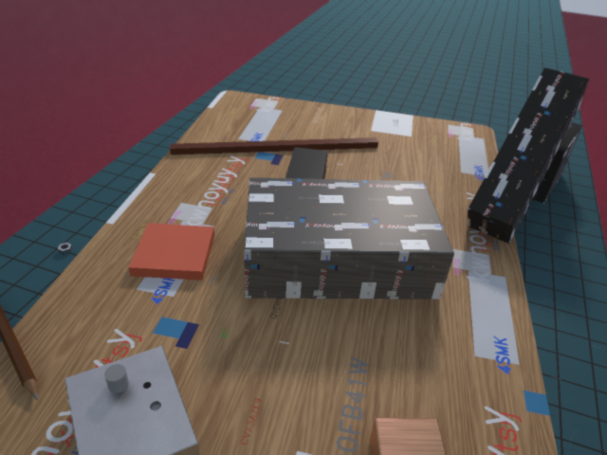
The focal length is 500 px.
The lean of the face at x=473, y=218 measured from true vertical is 34 deg.
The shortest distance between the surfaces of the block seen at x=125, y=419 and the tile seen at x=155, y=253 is 9.2 centimetres.
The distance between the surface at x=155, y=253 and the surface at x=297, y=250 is 12.9 centimetres.
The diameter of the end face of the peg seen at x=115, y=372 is 1.2 centimetres.
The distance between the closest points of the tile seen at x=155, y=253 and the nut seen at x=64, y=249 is 5.8 centimetres.
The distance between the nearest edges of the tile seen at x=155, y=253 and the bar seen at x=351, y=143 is 13.9 centimetres.
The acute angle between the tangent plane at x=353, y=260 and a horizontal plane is 90 deg.
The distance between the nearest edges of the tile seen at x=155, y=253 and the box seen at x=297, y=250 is 3.2 centimetres.
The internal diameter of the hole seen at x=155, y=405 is 0.6 centimetres.
